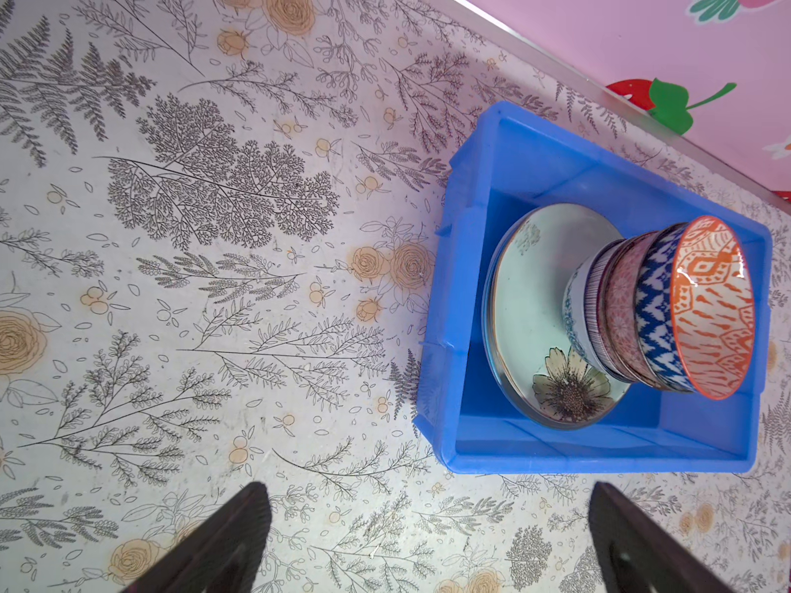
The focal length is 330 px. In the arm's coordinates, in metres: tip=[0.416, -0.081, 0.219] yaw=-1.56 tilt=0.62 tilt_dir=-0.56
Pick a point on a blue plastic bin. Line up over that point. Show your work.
Blue plastic bin: pixel (522, 165)
Going straight down, the gripper lands at: (340, 386)
Offset right in the image: about 0.146 m
Offset up in the image: about 0.179 m
Image right, in the arm's axes = (cos(yaw), sin(yaw)) = (cos(-1.56), sin(-1.56)) = (0.011, -1.000)
Image up, in the arm's axes = (-sin(yaw), cos(yaw)) = (1.000, 0.011)
Move = offset right * image right + offset up * image up = 0.146 * (0.011, -1.000) + 0.179 * (1.000, 0.011) = (0.181, -0.144) m
New position = tip + move = (0.416, -0.081) + (0.181, -0.144) = (0.597, -0.225) m
Length of the move = sqrt(0.181^2 + (-0.144)^2) = 0.231 m
Lined up to begin with (within 0.02 m)? 0.231 >= 0.02, so no
